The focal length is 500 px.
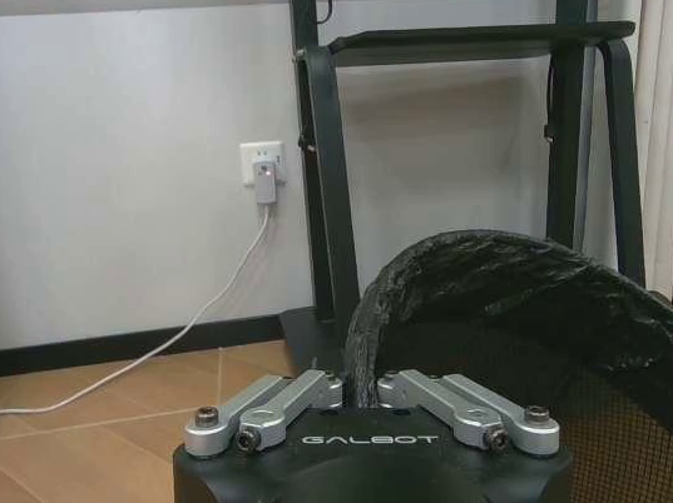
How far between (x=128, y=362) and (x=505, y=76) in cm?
99.2

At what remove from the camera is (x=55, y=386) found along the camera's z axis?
3.102 ft

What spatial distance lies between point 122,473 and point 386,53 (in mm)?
747

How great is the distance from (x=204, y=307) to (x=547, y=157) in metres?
0.821

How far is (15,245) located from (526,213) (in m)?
1.078

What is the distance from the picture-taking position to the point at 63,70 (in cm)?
88.3

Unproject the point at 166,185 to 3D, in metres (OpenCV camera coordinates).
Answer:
(-0.337, -0.130, 0.969)

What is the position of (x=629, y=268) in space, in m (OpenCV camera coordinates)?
(0.508, 0.029, 0.857)

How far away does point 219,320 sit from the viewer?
106.2cm

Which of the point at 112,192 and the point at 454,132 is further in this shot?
the point at 454,132

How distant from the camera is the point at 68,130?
910 mm

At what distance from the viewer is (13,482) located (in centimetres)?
70.1

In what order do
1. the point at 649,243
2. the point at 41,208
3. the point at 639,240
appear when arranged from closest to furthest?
the point at 639,240 → the point at 41,208 → the point at 649,243

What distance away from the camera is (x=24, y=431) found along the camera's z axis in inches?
32.12

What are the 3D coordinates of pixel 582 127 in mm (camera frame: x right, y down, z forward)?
(529, -269, 1065)

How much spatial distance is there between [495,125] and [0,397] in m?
1.130

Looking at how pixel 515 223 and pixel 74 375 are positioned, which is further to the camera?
pixel 515 223

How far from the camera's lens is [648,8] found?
91.8 centimetres

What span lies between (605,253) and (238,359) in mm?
804

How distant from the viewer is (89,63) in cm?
88.8

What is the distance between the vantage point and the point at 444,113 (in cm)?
103.5

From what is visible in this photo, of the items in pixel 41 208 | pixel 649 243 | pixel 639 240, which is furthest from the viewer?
pixel 649 243

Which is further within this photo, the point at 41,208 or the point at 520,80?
the point at 520,80
